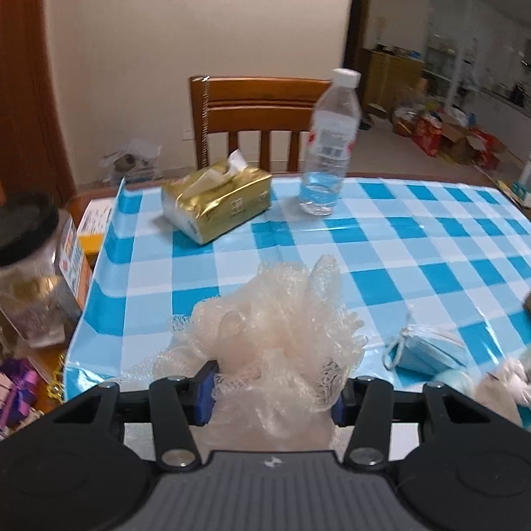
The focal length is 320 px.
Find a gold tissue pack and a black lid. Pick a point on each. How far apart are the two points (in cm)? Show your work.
Gold tissue pack: pixel (220, 196), depth ≈ 39.5 cm
Black lid: pixel (19, 225), depth ≈ 20.4 cm
Difference across the image ≈ 15.9 cm
Depth difference = 39.5 - 20.4 = 19.1 cm
Straight-line distance = √(difference across the image² + depth difference²) = √(15.9² + 19.1²) = 24.9 cm
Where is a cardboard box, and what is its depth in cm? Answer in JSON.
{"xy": [427, 136], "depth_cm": 264.4}
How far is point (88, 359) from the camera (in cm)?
25.7
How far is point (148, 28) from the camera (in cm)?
119.7
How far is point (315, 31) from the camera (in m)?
1.415
